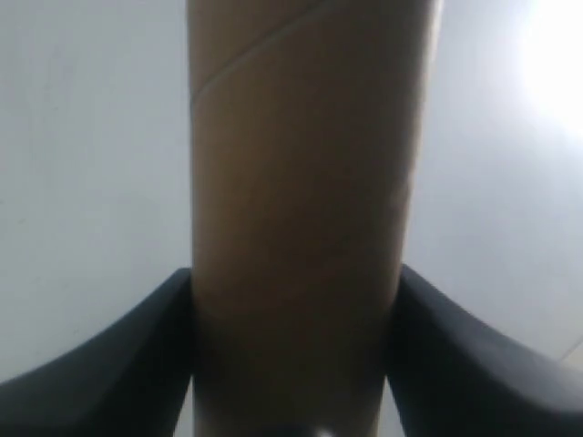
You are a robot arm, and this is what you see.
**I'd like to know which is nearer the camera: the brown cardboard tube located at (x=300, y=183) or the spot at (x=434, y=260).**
the brown cardboard tube located at (x=300, y=183)

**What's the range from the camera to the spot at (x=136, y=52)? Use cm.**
54.3 cm

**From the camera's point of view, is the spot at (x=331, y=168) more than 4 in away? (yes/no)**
no

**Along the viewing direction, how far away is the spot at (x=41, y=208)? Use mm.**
483 mm

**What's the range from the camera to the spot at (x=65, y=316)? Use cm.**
48.5 cm

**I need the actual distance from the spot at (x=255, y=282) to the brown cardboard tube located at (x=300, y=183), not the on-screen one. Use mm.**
24 mm

